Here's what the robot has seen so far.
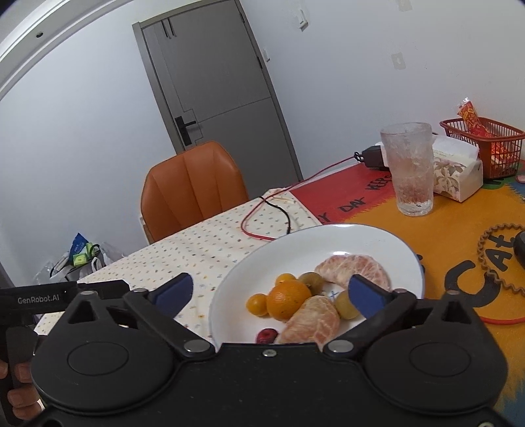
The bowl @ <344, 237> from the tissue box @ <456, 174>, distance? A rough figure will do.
8 in
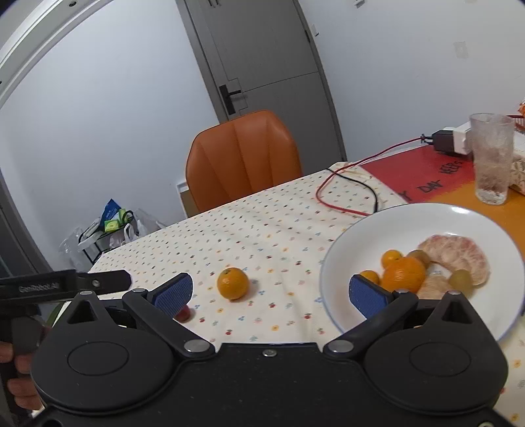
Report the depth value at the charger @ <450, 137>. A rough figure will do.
16 in
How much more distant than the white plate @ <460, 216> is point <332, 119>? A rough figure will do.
64 in
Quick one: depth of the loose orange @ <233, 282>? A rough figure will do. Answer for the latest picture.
11 in
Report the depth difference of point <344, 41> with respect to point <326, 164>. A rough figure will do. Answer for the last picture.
-35 in
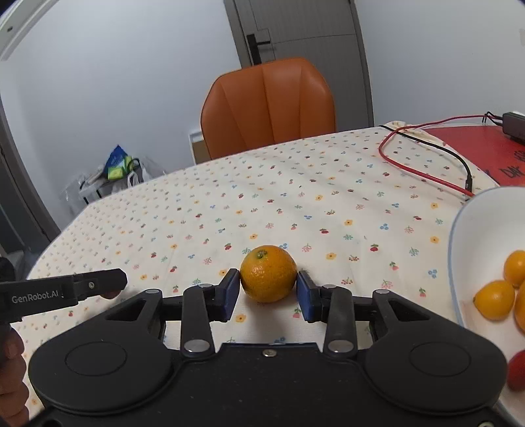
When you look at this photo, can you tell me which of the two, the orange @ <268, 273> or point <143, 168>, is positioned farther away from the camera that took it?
point <143, 168>
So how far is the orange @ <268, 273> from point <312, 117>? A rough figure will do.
30 in
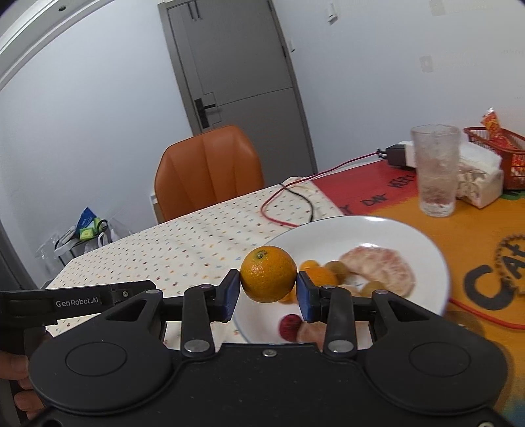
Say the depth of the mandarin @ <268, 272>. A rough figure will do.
5 in
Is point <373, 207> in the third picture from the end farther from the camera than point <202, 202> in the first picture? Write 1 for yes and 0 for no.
0
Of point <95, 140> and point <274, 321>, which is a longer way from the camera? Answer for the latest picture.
point <95, 140>
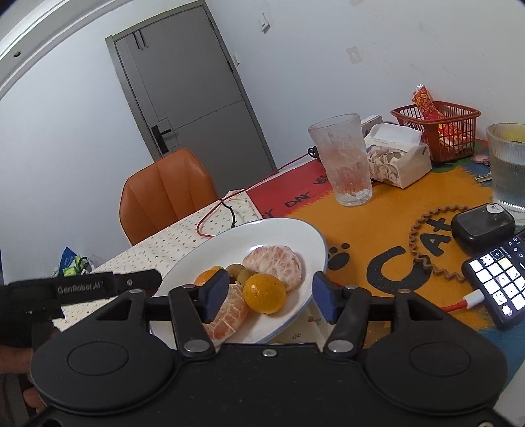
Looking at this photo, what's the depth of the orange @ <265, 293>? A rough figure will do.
8 in
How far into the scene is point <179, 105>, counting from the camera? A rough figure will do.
67 in
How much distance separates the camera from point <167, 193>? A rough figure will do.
42 in
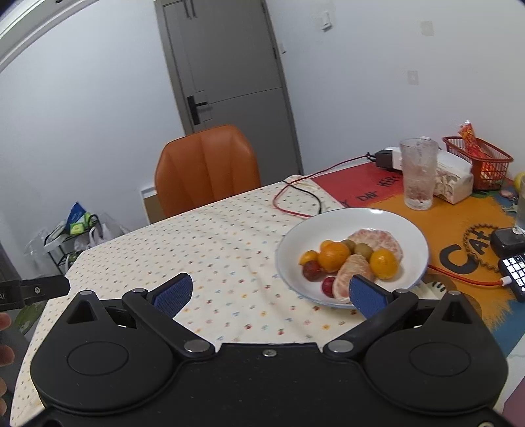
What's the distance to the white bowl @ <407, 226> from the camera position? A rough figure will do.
13 in
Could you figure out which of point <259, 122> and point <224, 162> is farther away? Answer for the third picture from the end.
point <259, 122>
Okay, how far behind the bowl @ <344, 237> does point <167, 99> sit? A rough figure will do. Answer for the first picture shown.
53 in
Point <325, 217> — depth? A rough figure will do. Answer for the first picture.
17 in
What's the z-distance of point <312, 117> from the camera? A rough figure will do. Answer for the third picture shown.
31 in
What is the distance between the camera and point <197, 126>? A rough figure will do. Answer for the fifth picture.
71 in
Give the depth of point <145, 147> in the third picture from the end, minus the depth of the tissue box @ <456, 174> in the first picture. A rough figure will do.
57 in
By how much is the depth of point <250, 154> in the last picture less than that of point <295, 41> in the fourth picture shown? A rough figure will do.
16 in
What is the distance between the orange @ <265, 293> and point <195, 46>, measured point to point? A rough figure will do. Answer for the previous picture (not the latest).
82 in
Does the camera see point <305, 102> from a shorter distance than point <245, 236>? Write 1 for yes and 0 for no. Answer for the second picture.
0
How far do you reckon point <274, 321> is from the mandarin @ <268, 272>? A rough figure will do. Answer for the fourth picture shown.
5 in
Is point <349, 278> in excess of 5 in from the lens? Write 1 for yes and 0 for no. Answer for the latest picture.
1
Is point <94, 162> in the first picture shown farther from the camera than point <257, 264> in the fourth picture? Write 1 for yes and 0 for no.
1
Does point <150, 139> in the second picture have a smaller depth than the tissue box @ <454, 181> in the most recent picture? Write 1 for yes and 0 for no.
0
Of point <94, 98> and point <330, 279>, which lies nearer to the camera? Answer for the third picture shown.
point <330, 279>
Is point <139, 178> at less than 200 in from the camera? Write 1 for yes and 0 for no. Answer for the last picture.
1
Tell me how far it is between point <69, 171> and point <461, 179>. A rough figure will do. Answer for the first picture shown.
94 in
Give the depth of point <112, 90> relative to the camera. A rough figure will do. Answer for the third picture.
58 in
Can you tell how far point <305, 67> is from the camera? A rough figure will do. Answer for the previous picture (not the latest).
36 in
